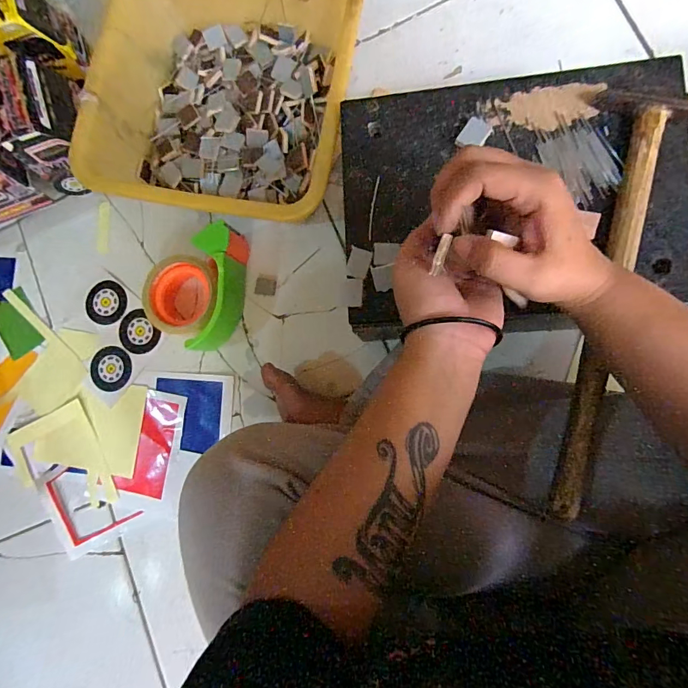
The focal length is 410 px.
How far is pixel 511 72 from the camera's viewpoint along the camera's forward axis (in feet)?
1.575

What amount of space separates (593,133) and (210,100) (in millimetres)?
404

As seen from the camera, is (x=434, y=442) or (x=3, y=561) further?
(x=3, y=561)

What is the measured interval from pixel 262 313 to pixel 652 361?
385 mm

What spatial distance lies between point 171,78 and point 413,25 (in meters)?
0.305

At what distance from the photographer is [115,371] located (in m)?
0.519

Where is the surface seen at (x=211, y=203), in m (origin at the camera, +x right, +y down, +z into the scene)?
(-0.130, -0.137, 0.396)

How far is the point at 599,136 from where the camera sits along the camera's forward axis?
33.5 centimetres

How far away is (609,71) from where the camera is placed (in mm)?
343

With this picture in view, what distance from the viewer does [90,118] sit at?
16.14 inches

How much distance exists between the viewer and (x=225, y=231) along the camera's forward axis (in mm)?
459

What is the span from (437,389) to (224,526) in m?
0.183

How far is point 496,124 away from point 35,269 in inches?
23.53

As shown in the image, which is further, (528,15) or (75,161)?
(528,15)

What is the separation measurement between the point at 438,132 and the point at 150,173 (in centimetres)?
34.0

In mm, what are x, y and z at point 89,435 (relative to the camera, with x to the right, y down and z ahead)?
(-324, 116, 512)

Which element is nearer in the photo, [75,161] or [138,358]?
[75,161]

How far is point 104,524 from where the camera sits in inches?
19.93

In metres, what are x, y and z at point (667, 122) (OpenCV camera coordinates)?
(0.248, -0.170, 0.319)

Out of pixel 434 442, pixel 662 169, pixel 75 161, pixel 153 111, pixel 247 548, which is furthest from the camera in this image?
pixel 153 111

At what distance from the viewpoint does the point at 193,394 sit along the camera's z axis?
1.654 feet

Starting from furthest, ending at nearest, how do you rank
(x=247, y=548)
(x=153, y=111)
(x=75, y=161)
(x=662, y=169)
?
1. (x=153, y=111)
2. (x=75, y=161)
3. (x=662, y=169)
4. (x=247, y=548)

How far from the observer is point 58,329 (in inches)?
21.09
